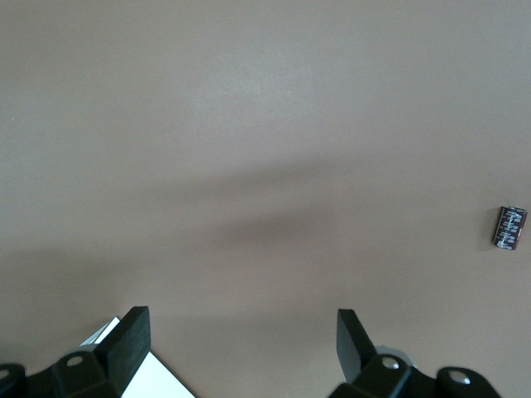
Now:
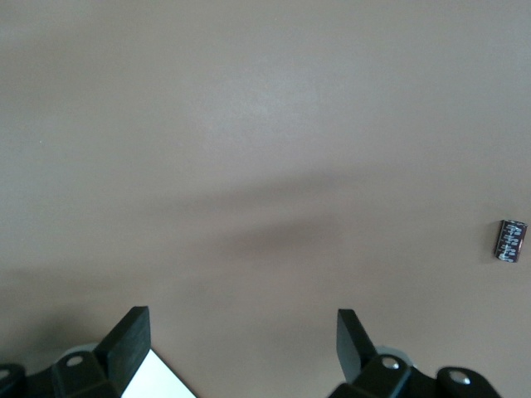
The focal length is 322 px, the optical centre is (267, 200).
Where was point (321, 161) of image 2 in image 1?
[316, 143]
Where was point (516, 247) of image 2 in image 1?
[515, 234]
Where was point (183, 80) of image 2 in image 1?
[169, 53]
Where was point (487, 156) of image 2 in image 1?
[489, 139]
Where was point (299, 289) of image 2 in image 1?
[292, 277]
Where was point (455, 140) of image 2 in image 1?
[457, 122]
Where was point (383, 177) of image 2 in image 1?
[381, 161]
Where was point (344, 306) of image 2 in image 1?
[340, 298]
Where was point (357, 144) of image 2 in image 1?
[354, 125]
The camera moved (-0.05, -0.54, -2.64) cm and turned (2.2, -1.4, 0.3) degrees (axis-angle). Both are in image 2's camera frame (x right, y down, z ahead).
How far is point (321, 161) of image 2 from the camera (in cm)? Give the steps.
Same point in image 1: (316, 143)
Lens distortion: small
Corrected for the turn = (316, 143) rotated by (-2.2, 1.4, -0.3) degrees = (323, 155)
Disparity in y = 155 - 161 = -6 px, too small to triangulate
Depth by eye: about 49.3 cm
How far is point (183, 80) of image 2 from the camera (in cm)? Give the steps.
Same point in image 1: (169, 53)
Lens distortion: small
Corrected for the turn = (169, 53) rotated by (-2.2, 1.4, -0.3) degrees = (178, 69)
Disparity in y = 69 - 80 = -11 px
Pixels from centre = 69 - 200 = -131 px
Depth = (focal length * move down - pixels from centre * move ahead) / disparity = (322 * (-0.54) - (-131) * (-2.64)) / (-11) = (-173.88 - 345.84) / (-11) = -519.72 / (-11) = 47.2 cm
